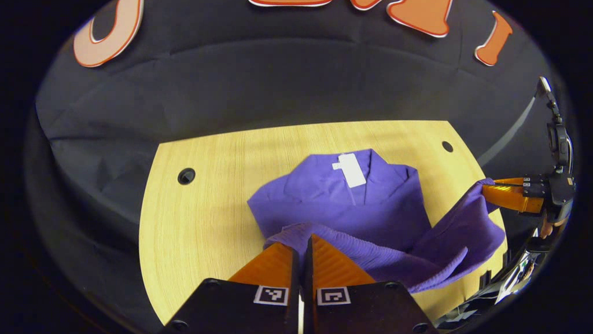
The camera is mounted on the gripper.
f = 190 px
Depth comparison of the point at 205,204 and the point at 361,280: the farther is the point at 205,204.
Depth comparison of the point at 187,156 and the purple garment @ 358,206: the farther is the point at 187,156.
Depth comparison of the point at 223,147 and the wooden table @ 202,224: the farther is the point at 223,147.
Depth comparison of the point at 216,209 and the point at 407,151: the farther is the point at 407,151.
